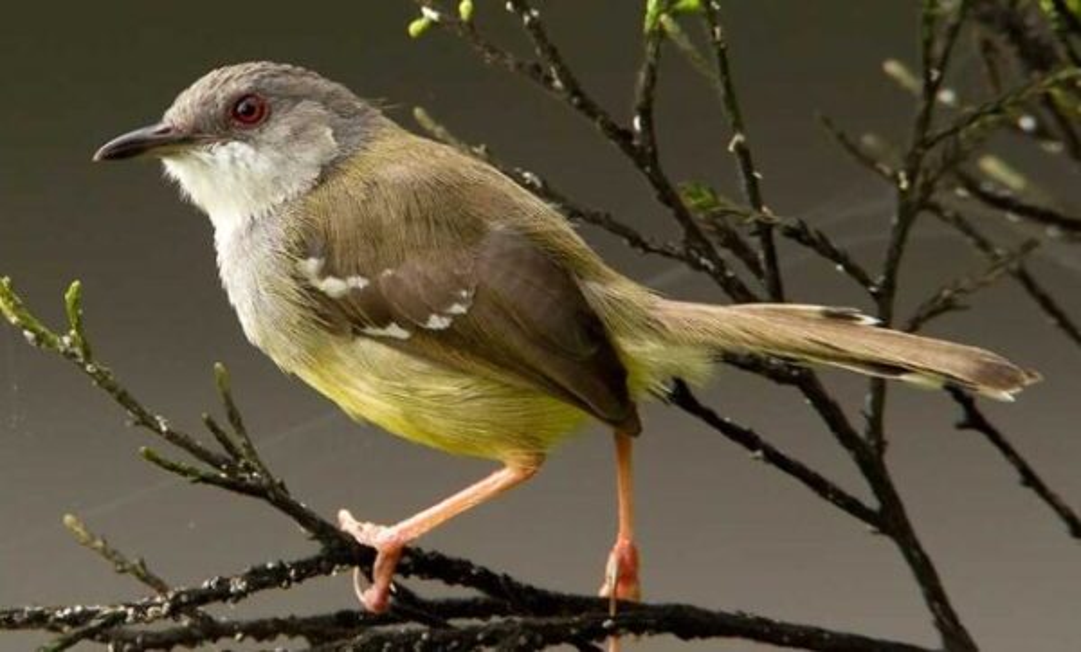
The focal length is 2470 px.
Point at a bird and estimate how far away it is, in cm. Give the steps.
Pixel: (462, 292)
Edges: (94, 155), (1009, 393)
Span in pixels = sqrt((1009 - 94)^2 + (393 - 155)^2) = 945 px
True span: about 12.6 cm
Distance from the camera = focal length * true span / span in pixels = 2470 * 12.6 / 945 = 32.9 cm
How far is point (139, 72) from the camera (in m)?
0.430
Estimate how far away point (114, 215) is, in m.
0.450
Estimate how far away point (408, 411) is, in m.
0.328
